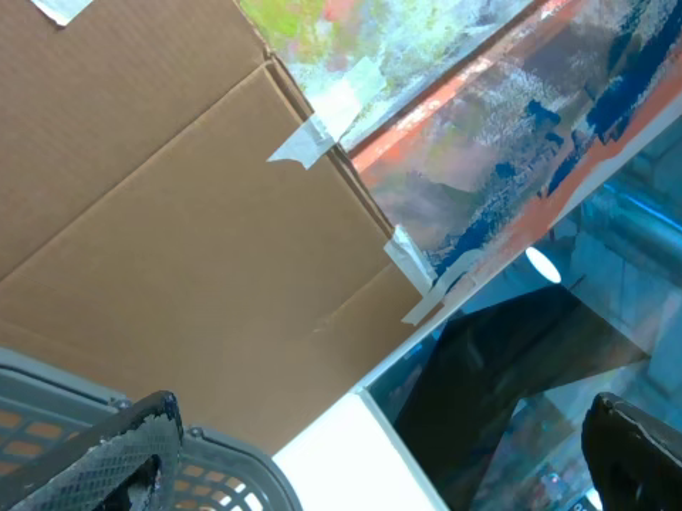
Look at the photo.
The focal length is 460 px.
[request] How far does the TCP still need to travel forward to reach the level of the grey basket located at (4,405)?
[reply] 200 mm
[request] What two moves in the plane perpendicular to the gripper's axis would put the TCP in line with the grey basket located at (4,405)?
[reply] 295 mm to the left / 192 mm down
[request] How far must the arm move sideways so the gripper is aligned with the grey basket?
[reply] 295 mm to the left
